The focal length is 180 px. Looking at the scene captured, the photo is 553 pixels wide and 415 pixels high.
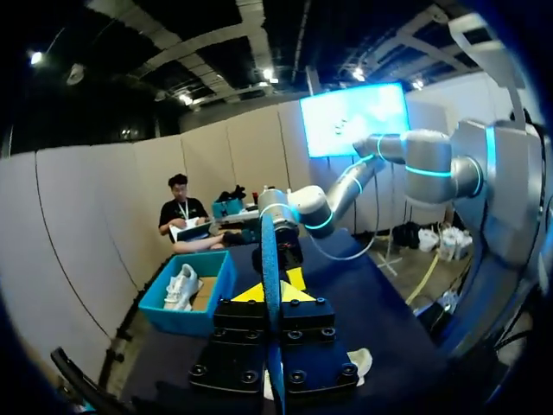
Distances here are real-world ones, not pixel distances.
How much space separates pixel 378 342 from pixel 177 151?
3.006 m

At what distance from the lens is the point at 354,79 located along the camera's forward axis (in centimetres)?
425.3

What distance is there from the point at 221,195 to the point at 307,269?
5.026 ft

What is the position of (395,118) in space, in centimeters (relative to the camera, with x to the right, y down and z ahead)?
(99.9, -77.7, 112.4)

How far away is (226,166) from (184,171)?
746 mm

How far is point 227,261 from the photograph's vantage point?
0.746 m

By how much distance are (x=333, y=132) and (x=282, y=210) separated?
1.410 metres

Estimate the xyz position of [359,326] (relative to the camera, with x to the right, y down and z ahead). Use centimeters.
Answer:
(26.5, 36.1, 44.8)

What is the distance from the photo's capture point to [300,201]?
525mm

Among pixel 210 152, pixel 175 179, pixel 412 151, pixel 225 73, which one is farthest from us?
pixel 225 73

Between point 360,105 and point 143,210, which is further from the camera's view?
point 143,210

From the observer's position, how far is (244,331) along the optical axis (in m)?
0.071

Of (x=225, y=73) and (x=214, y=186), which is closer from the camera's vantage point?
(x=214, y=186)

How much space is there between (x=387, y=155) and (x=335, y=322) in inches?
21.68

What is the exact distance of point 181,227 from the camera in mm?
1658

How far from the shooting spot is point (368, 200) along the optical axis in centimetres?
214.4

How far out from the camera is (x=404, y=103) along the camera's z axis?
1.002 metres

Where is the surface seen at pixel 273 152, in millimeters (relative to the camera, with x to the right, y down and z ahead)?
(-17, -730, 2175)

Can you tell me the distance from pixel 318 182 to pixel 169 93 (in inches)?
211.71

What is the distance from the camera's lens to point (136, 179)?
190.3 cm

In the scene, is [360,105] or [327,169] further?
[327,169]

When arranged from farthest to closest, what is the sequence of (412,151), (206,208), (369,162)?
(206,208), (369,162), (412,151)

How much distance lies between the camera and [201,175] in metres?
2.529
